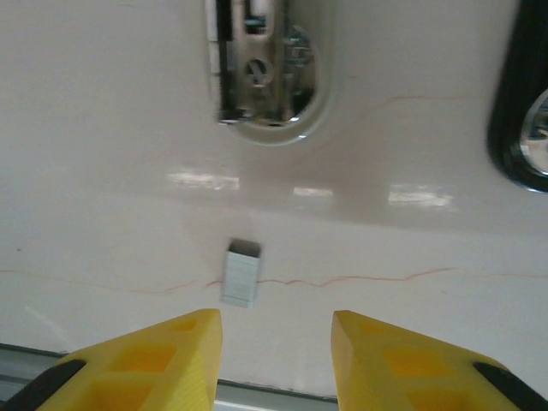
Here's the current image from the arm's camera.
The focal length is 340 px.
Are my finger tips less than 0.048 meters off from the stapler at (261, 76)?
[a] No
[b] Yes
[a]

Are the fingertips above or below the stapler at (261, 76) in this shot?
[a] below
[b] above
[a]

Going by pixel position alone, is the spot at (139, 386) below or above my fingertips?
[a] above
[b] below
[b]

